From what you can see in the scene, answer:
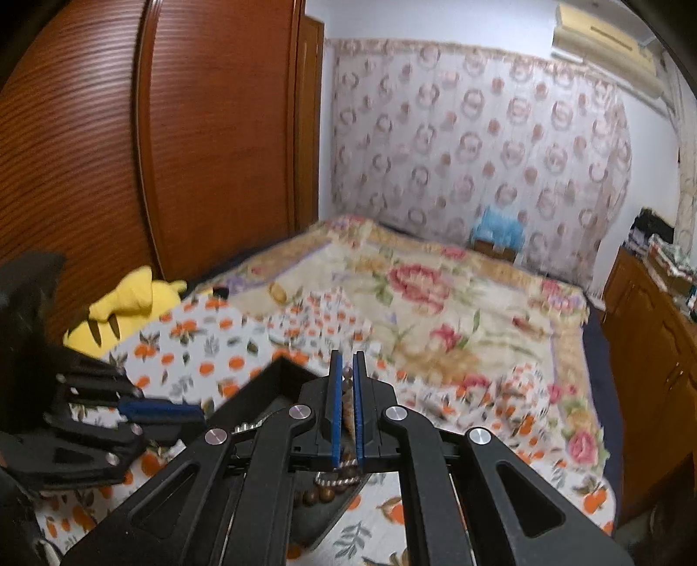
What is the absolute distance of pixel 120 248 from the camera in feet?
2.08

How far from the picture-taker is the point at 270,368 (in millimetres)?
236

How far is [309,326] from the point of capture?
2.382ft

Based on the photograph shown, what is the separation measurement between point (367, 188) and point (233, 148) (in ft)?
4.50

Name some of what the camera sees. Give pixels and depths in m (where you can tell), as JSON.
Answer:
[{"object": "reddish-brown ribbed wooden wardrobe", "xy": [131, 144]}, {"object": "yellow plush toy", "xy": [126, 305], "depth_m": 0.499}]

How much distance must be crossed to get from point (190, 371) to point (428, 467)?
1.053ft

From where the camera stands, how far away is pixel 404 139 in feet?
5.62

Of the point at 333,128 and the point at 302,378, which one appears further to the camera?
the point at 333,128

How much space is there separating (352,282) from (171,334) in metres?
0.72

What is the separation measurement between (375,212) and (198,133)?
1614mm

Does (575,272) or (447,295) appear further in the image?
(575,272)

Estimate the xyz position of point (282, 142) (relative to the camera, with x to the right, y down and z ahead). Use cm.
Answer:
(-30.0, -69.6, 106.6)

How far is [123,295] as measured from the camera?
49.4 cm

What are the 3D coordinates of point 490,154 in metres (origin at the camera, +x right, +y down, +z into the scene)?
(0.978, -0.952, 1.463)

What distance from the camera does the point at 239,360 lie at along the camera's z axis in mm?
307

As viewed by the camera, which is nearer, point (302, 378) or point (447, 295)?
point (302, 378)

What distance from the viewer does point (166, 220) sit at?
73.2 cm

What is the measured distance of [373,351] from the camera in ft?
2.01
